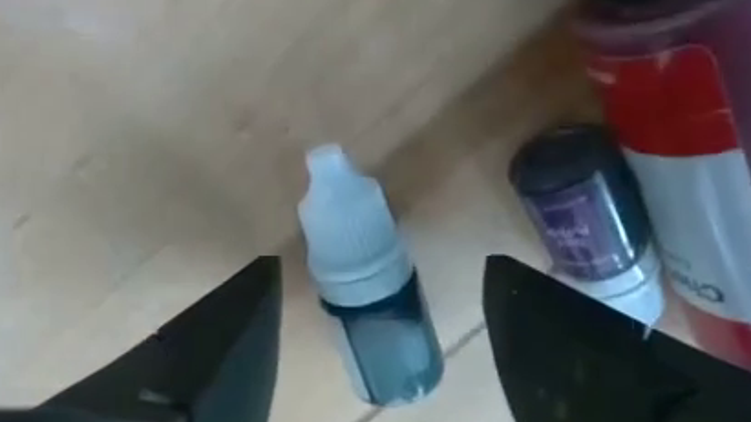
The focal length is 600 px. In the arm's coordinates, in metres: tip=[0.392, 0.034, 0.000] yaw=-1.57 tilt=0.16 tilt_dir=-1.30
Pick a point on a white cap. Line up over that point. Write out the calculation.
White cap: at (360, 262)
Where the gripper would land: (396, 289)
Error right in the image ≈ -0.008 m
Error up in the image ≈ 0.009 m
Image right, in the arm's axes = (cos(yaw), sin(yaw)) = (cos(-1.57), sin(-1.57)) = (0.001, -1.000)
Image up, in the arm's axes = (-sin(yaw), cos(yaw)) = (1.000, 0.001)
Move = error right × image right + error up × image up = -0.008 × (0.001, -1.000) + 0.009 × (1.000, 0.001) = (0.009, 0.008) m
New position = tip + move = (0.392, 0.034) + (0.009, 0.008) = (0.401, 0.042) m
Length of the move = √(0.009² + 0.008²) = 0.012 m
Lined up before moving (within 0.02 m)? 0.012 < 0.02, so yes
